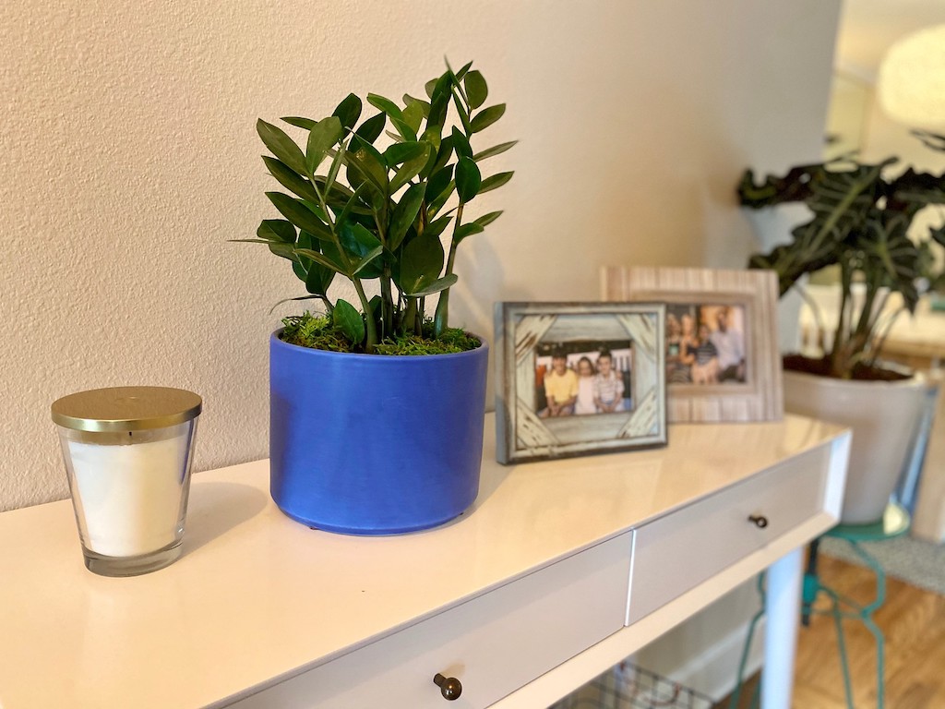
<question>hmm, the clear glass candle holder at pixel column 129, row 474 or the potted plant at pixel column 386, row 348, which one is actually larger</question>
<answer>Between the clear glass candle holder at pixel column 129, row 474 and the potted plant at pixel column 386, row 348, the one that would be longer end to end is the potted plant.</answer>
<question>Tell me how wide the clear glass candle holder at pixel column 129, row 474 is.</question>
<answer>To fit around the clear glass candle holder at pixel column 129, row 474, the fingers should spread 0.089 m.</answer>
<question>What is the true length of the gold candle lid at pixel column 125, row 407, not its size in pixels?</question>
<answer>In real life, the gold candle lid at pixel column 125, row 407 is about 0.108 m long.</answer>
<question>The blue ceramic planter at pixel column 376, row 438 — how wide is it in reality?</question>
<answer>From the image, the width of the blue ceramic planter at pixel column 376, row 438 is estimated at 0.171 m.</answer>
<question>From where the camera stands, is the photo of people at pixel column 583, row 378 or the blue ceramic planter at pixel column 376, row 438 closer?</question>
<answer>Looking at the photo of people at pixel column 583, row 378 and the blue ceramic planter at pixel column 376, row 438, the camera sits closer to the blue ceramic planter.</answer>
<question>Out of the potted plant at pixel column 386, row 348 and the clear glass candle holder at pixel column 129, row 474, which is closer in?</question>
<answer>Between the potted plant at pixel column 386, row 348 and the clear glass candle holder at pixel column 129, row 474, the one that comes first in depth is the clear glass candle holder.</answer>
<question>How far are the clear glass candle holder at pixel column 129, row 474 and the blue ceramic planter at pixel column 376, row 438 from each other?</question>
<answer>The blue ceramic planter at pixel column 376, row 438 lies at a distance from the clear glass candle holder at pixel column 129, row 474 of about 0.186 m.</answer>
